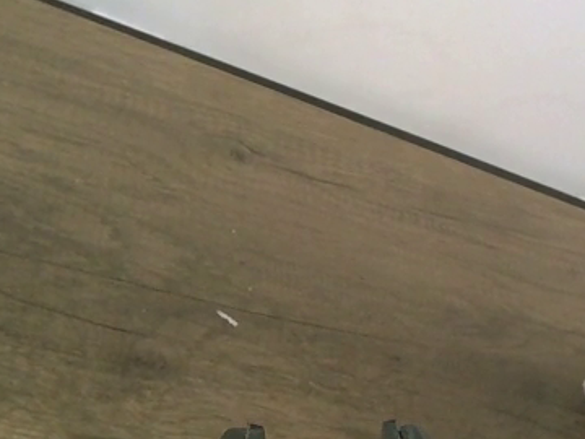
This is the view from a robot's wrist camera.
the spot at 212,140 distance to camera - 49.0 cm.
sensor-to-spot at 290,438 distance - 36.8 cm.
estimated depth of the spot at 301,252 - 45.9 cm.
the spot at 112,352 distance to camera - 35.5 cm.
